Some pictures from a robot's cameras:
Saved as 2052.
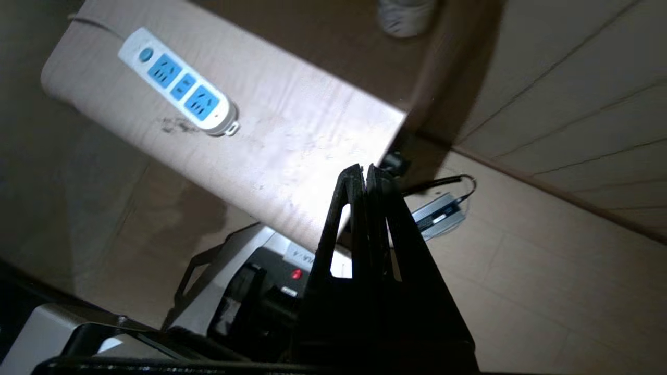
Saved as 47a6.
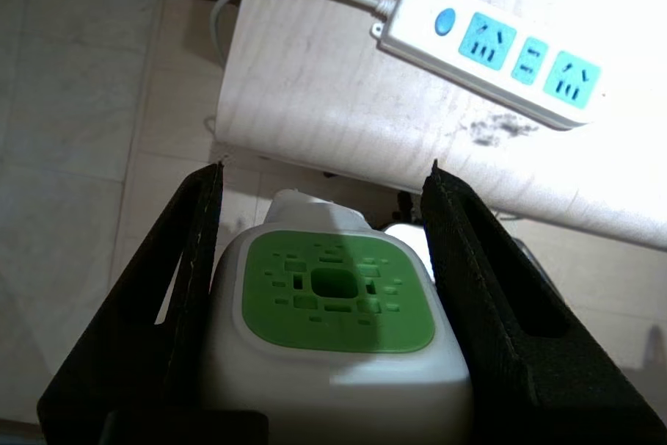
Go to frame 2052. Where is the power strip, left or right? Left.
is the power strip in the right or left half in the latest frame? Right.
